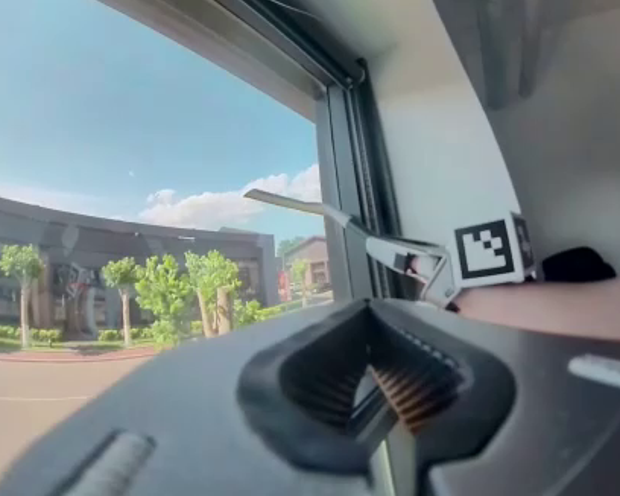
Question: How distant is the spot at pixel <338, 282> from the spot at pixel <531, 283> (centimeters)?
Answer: 39.9cm

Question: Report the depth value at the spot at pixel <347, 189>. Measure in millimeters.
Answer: 509mm

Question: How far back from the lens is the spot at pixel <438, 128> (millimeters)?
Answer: 406mm

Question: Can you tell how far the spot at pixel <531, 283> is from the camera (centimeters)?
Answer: 16.8cm

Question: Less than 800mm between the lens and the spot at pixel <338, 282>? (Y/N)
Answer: Y

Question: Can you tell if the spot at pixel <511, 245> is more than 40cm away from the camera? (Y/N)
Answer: N

